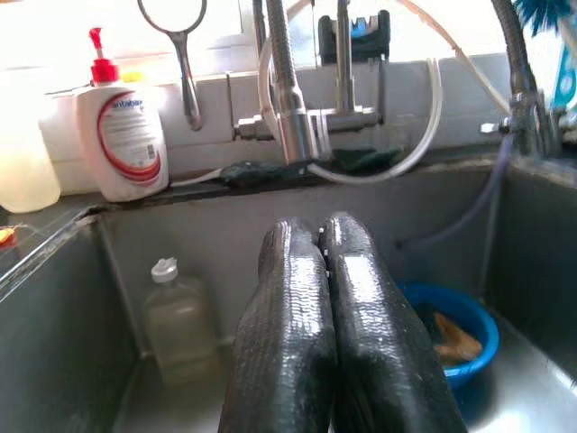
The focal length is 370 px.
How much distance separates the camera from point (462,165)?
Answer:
46.3 cm
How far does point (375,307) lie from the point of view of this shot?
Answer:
6.2 cm
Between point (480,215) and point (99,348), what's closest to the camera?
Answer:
point (99,348)
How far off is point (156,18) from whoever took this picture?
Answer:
43.0 cm
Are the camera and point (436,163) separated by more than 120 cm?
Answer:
no
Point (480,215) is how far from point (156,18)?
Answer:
48.6 cm
